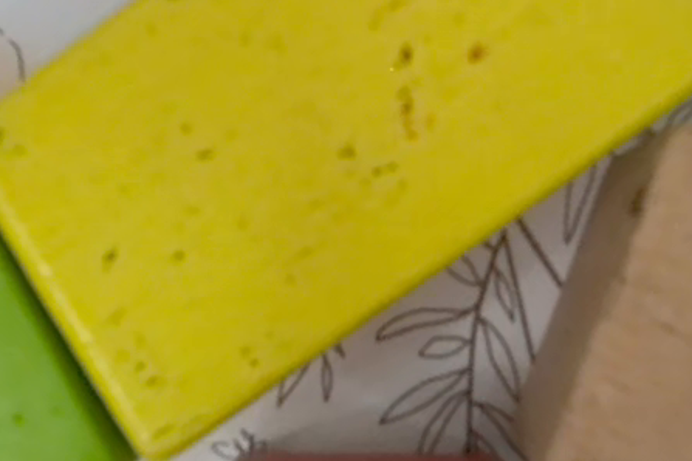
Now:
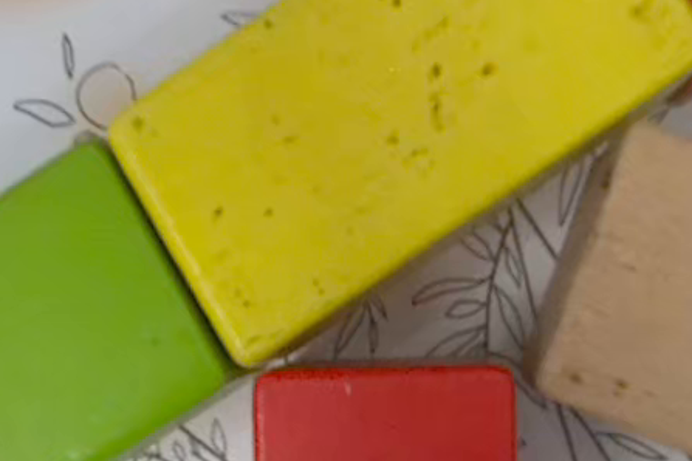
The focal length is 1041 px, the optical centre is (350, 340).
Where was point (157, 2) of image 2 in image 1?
out of view
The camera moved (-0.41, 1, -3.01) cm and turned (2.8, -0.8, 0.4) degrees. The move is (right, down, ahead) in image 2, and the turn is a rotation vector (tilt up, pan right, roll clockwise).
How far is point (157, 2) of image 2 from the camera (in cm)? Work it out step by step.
Match in image 1: out of view, so can't triangulate
Estimated depth ≈ 14.3 cm
